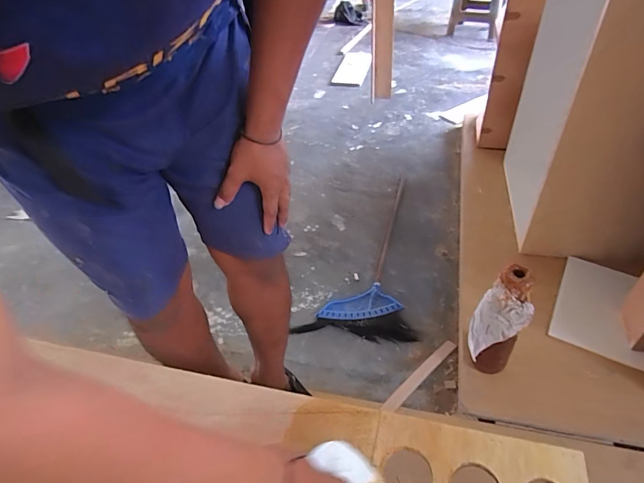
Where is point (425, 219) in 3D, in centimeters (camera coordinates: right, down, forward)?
(38.1, -7.8, 147.3)

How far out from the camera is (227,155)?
1.781ft

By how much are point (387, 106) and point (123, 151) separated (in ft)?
5.931

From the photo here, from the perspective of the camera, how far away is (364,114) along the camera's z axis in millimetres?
2069

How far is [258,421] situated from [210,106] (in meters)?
0.427

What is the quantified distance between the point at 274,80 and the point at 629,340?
1003mm

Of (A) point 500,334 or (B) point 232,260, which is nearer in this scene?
(B) point 232,260

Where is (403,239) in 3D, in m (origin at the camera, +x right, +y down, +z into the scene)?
(0.287, -0.006, 1.409)

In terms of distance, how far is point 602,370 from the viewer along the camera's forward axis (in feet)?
2.860

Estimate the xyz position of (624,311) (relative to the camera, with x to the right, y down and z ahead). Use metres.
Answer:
(0.754, 0.173, 0.959)

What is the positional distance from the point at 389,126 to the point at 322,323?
117.6cm

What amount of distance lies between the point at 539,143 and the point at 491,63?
141.0 centimetres

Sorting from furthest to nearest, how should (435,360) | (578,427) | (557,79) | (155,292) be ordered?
(557,79)
(435,360)
(578,427)
(155,292)

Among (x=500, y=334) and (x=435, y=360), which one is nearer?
(x=500, y=334)

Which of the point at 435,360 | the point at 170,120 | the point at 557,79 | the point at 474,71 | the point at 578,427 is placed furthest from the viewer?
the point at 474,71

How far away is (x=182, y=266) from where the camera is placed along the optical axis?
63.1 centimetres

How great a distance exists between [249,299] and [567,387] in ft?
2.424

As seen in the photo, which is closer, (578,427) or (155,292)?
(155,292)

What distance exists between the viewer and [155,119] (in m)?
0.490

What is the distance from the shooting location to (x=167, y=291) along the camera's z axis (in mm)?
587

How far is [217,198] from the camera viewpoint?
563mm

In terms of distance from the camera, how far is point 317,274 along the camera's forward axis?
4.281 ft

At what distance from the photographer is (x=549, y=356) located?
950mm
